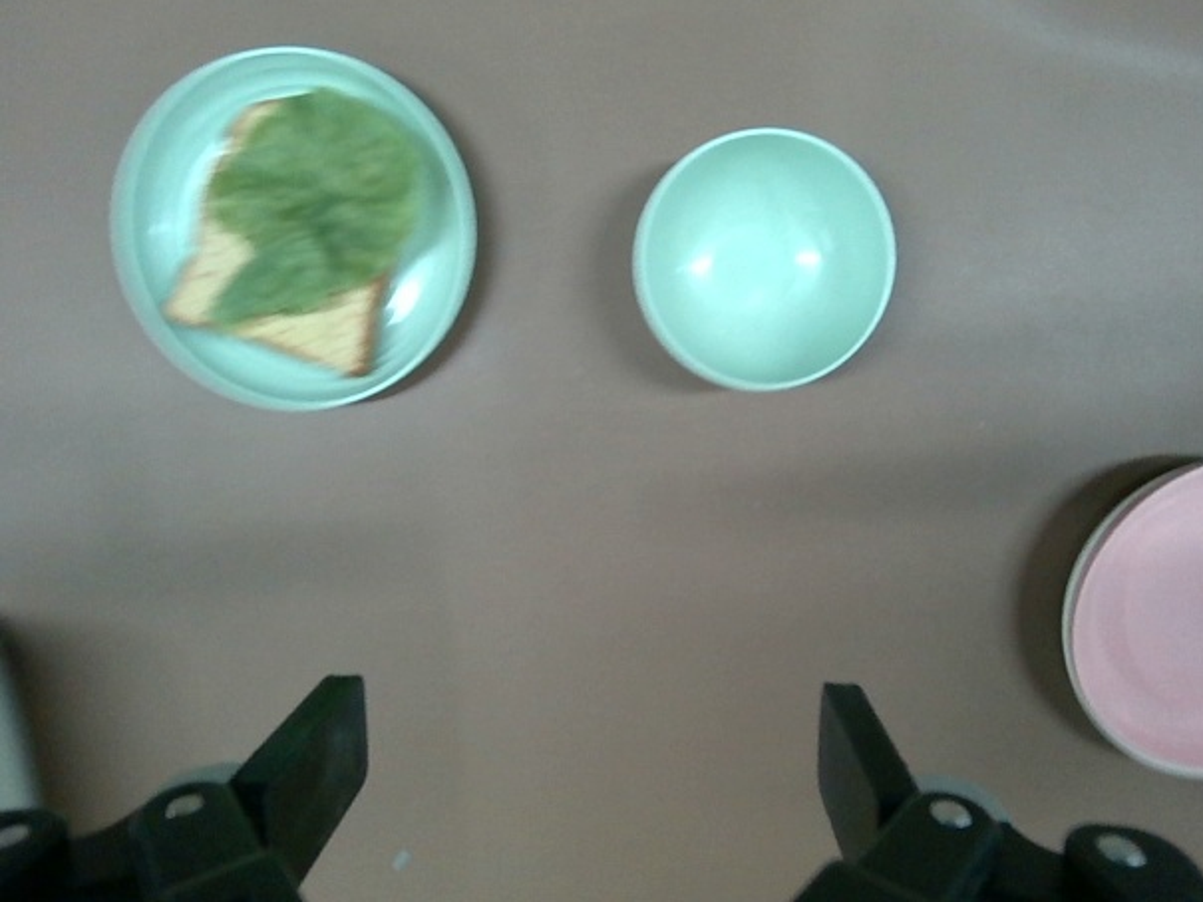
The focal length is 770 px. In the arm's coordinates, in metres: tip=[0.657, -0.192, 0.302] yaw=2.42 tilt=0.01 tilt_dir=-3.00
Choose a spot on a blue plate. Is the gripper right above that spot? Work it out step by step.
Blue plate: pixel (173, 148)
Going straight down, the gripper lands at: (624, 494)
Gap right in the image ~ -0.250 m
Gap up in the image ~ 0.205 m
Image right, in the arm's axes = (cos(yaw), sin(yaw)) = (cos(2.42), sin(2.42)) = (-0.751, 0.661)
Image up, in the arm's axes = (-sin(yaw), cos(yaw)) = (-0.661, -0.751)
Move = gap right * image right + gap up * image up = -0.250 * (-0.751, 0.661) + 0.205 * (-0.661, -0.751) = (0.052, -0.319) m
Goal = tip + move = (0.657, -0.192) + (0.052, -0.319) = (0.709, -0.511) m
Distance to move = sqrt(0.052**2 + (-0.319)**2) = 0.323 m
Lined up (within 0.02 m)? 0.323 >= 0.02, so no
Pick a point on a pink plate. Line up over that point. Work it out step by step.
Pink plate: pixel (1168, 602)
Going straight down, the gripper lands at: (624, 494)
Gap right in the image ~ 0.328 m
Gap up in the image ~ -0.070 m
Image right, in the arm's axes = (cos(yaw), sin(yaw)) = (cos(2.42), sin(2.42)) = (-0.751, 0.661)
Image up, in the arm's axes = (-sin(yaw), cos(yaw)) = (-0.661, -0.751)
Move = gap right * image right + gap up * image up = 0.328 * (-0.751, 0.661) + (-0.070) * (-0.661, -0.751) = (-0.200, 0.269) m
Goal = tip + move = (0.657, -0.192) + (-0.200, 0.269) = (0.457, 0.077) m
Distance to move = sqrt((-0.200)**2 + 0.269**2) = 0.335 m
Lined up before moving (within 0.02 m)? 0.335 >= 0.02, so no
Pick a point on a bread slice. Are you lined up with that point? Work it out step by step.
Bread slice: pixel (339, 336)
Going straight down, the gripper lands at: (624, 494)
Gap right in the image ~ -0.159 m
Gap up in the image ~ 0.097 m
Image right, in the arm's axes = (cos(yaw), sin(yaw)) = (cos(2.42), sin(2.42)) = (-0.751, 0.661)
Image up, in the arm's axes = (-sin(yaw), cos(yaw)) = (-0.661, -0.751)
Move = gap right * image right + gap up * image up = -0.159 * (-0.751, 0.661) + 0.097 * (-0.661, -0.751) = (0.055, -0.178) m
Goal = tip + move = (0.657, -0.192) + (0.055, -0.178) = (0.712, -0.370) m
Distance to move = sqrt(0.055**2 + (-0.178)**2) = 0.186 m
Lined up (within 0.02 m)? 0.186 >= 0.02, so no
